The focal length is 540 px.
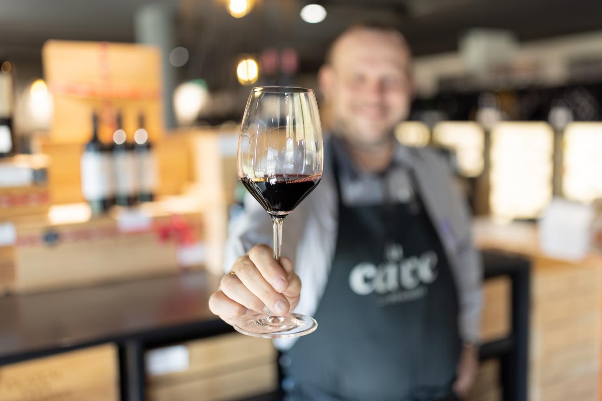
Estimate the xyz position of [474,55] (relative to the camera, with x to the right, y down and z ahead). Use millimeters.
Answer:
(2462, -2052, 7617)

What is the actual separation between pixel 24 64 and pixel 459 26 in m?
10.5

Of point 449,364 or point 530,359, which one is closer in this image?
point 449,364

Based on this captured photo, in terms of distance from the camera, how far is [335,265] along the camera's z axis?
4.75 ft

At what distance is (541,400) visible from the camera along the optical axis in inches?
94.5

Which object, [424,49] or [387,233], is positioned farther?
[424,49]

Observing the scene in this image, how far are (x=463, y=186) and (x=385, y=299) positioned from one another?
4544mm

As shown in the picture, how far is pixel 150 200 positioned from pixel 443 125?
538cm

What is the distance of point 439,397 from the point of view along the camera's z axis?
157 cm

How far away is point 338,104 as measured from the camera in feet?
5.42

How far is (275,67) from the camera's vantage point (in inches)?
192

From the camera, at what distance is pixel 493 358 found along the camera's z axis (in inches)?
92.3

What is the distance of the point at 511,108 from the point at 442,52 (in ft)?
14.4

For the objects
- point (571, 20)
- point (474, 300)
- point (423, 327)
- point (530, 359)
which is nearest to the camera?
point (423, 327)

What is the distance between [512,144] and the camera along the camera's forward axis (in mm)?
6047

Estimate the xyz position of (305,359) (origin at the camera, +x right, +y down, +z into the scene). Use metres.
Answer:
(0.01, 0.43, 1.45)

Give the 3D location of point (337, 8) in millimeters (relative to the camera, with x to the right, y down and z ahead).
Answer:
(408, -2155, 6031)

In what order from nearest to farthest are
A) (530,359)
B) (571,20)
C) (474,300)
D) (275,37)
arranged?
(474,300)
(530,359)
(571,20)
(275,37)

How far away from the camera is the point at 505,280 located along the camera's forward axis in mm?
2361

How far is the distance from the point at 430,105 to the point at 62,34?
20.5ft

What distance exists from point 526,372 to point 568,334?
0.30 meters

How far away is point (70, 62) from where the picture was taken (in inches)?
87.3

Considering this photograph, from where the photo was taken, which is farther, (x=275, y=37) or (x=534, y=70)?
(x=275, y=37)
